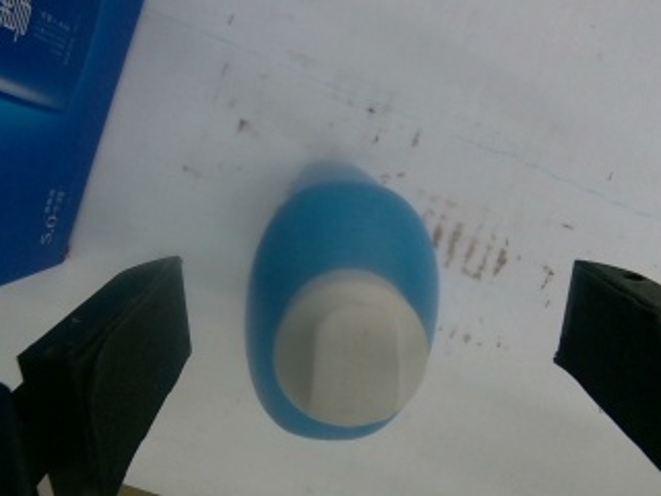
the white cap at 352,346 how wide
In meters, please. about 0.031 m
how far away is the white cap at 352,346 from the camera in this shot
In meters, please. about 0.089 m
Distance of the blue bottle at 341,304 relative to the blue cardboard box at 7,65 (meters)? about 0.166 m
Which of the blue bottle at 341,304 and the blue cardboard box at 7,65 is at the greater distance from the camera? the blue cardboard box
